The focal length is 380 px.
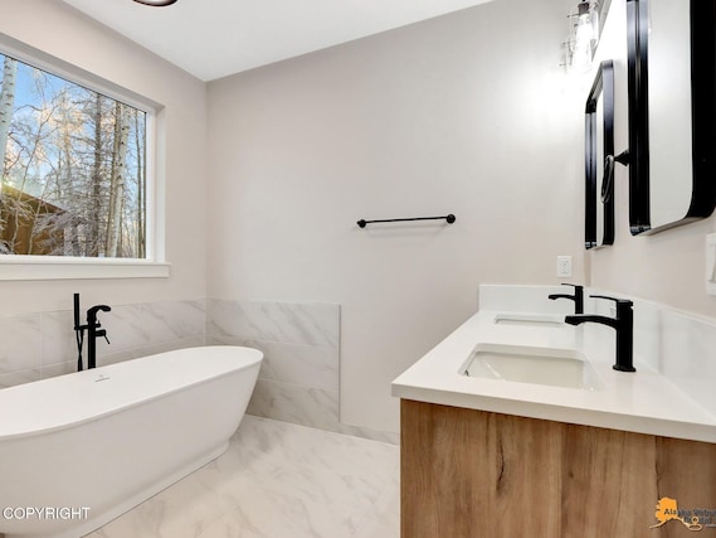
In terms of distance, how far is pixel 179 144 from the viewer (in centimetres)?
278

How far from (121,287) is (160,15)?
1652 millimetres

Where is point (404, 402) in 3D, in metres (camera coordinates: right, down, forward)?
(0.10, 0.29, 0.82)

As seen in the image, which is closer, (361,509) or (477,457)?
(477,457)

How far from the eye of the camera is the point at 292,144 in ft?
8.75

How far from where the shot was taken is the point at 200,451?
1.98 metres

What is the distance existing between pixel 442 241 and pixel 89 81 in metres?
2.37

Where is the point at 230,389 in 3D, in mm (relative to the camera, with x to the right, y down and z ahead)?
(-699, 663, 2063)

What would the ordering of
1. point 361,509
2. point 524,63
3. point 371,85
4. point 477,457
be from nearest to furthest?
1. point 477,457
2. point 361,509
3. point 524,63
4. point 371,85

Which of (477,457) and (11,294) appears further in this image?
(11,294)

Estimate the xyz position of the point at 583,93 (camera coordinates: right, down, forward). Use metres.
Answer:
(1.14, -0.89, 1.92)

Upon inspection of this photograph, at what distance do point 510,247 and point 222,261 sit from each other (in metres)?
2.09

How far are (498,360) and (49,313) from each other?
2.26 m

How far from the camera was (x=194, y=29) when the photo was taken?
2.33 meters

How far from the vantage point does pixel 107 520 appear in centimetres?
159

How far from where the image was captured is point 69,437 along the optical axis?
1.37 meters

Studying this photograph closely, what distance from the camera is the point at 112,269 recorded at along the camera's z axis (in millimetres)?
2329

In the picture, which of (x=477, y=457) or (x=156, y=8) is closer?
(x=477, y=457)

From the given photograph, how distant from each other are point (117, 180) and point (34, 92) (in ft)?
2.06

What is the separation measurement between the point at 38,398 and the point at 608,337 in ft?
8.06

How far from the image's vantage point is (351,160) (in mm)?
2478

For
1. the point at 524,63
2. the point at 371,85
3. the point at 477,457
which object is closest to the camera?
the point at 477,457

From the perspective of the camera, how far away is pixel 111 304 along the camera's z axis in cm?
232
